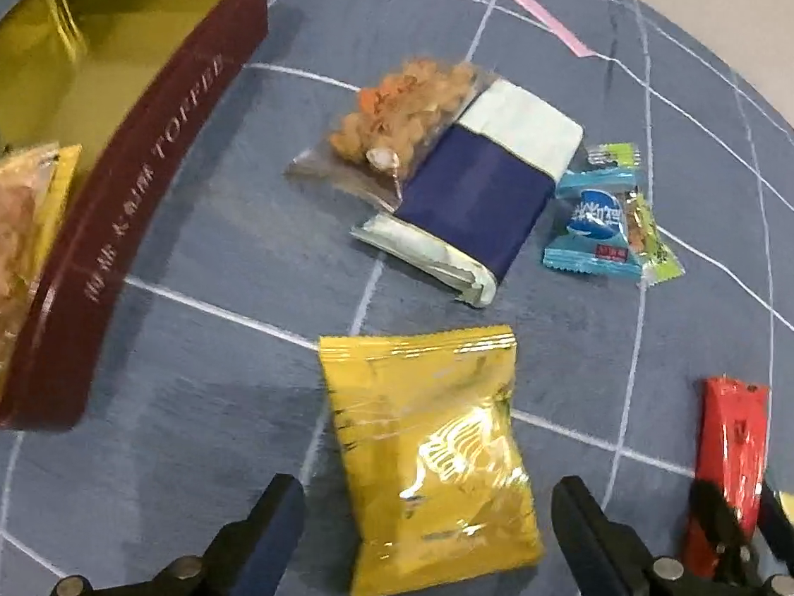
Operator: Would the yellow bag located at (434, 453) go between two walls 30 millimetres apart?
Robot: No.
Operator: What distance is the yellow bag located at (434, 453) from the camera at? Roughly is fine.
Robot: The camera sees the yellow bag located at (434, 453) at a depth of 6 inches.
